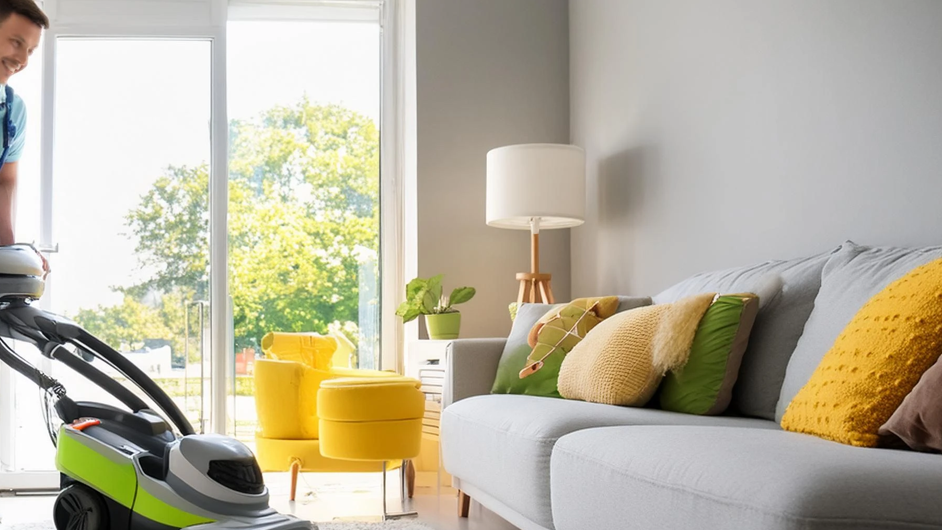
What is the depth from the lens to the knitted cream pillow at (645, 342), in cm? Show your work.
Edges: (597, 403), (709, 292)
Real size across the view ≈ 39.3 cm
Size in the image = √((709 - 597)² + (403 - 292)²) = 158 px
Focal length ≈ 860 px
Distance = focal length × real size / size in the image = 860 × 39.3 / 158 = 213.9 cm
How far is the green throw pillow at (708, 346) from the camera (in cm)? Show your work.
Edges: (725, 294), (688, 414)
Real size across the view ≈ 29.6 cm
Size in the image = √((725 - 688)² + (414 - 294)²) = 126 px
Distance = focal length × real size / size in the image = 860 × 29.6 / 126 = 202.0 cm
